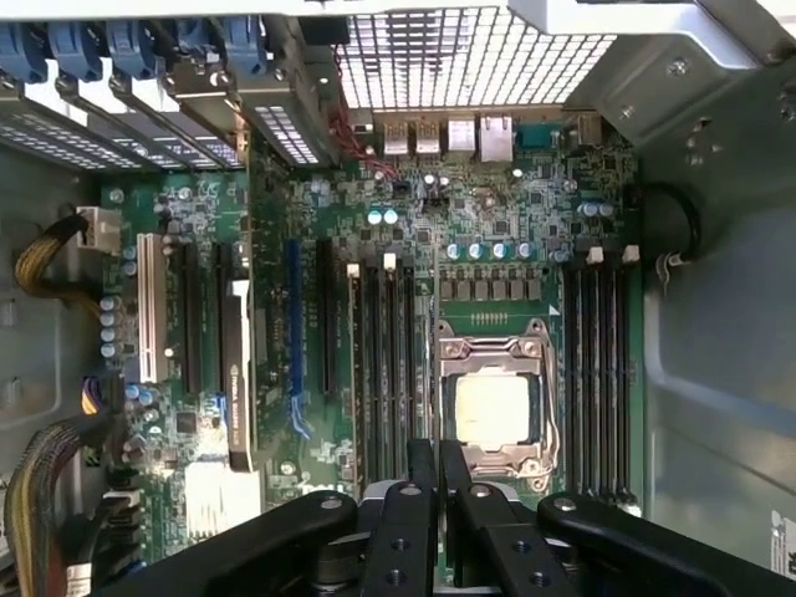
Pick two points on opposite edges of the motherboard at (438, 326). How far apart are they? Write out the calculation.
Actual size ≈ 32.1 cm
Edge pixels: (105, 360), (641, 306)
Size in the image = √((641 - 105)² + (360 - 306)²) = 539 px
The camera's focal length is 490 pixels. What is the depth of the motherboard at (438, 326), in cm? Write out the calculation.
Distance from the camera = focal length · actual size / size in the image = 490 · 32.1 / 539 = 29.2 cm
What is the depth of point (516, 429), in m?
0.284
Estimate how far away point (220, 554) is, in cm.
8.1
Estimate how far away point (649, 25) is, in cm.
15.3
